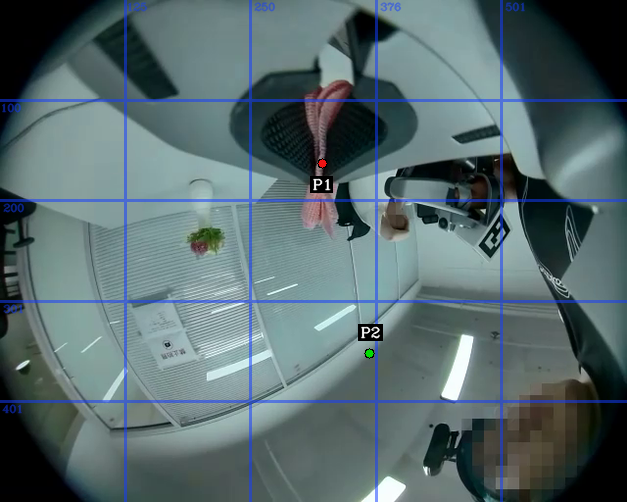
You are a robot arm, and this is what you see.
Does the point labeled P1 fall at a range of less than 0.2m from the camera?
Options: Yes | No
Yes
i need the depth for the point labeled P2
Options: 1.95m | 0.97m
1.95m
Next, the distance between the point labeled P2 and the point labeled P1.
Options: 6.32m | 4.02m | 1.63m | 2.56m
2.56m
